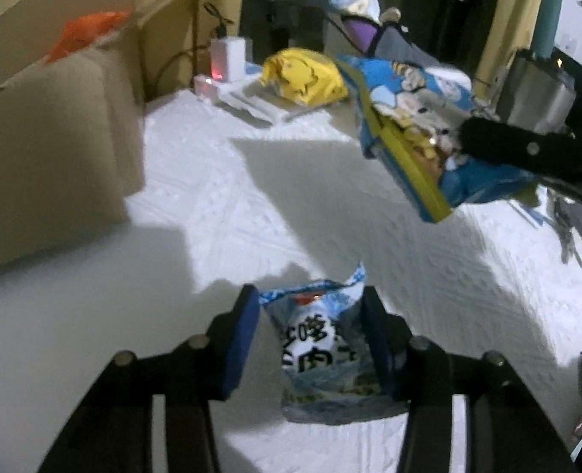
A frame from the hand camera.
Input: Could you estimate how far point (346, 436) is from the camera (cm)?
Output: 10.0 centimetres
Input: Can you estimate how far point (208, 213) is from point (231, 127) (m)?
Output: 0.124 metres
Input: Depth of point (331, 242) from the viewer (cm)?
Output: 17.5 centimetres
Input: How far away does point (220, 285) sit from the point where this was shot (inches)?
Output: 5.9 inches
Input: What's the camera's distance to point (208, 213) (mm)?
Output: 183 millimetres
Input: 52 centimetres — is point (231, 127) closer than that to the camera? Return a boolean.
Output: true
